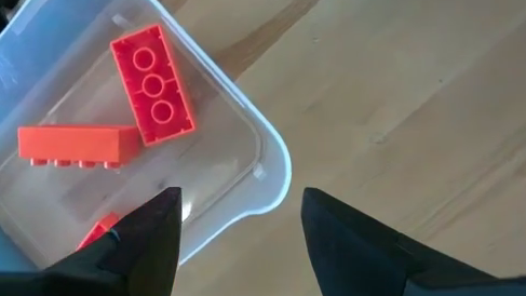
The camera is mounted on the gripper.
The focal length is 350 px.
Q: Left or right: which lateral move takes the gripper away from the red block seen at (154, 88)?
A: right
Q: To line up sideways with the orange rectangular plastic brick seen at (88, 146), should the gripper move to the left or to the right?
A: left
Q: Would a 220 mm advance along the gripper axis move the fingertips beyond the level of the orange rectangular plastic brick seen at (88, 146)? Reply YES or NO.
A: YES
